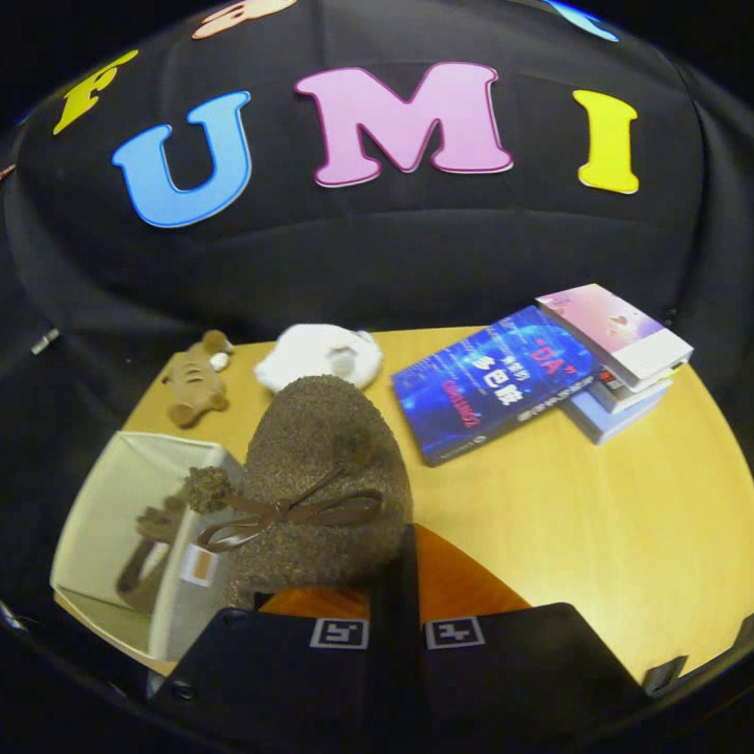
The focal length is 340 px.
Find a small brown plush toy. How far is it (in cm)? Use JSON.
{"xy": [196, 382], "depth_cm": 55.6}
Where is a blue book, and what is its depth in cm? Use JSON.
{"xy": [489, 382], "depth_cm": 44.1}
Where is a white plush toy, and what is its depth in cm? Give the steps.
Location: (318, 356)
Endpoints: (263, 359), (382, 354)
Size in pixels = √((382 - 263)² + (359 - 354)²) = 119 px
True size ≈ 18.2 cm
Depth = focal length × true size / size in pixels = 340 × 18.2 / 119 = 52.0 cm
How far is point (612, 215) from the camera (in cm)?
52.6
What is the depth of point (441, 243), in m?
0.598
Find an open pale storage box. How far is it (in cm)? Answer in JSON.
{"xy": [123, 524], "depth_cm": 29.9}
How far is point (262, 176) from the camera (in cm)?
47.2
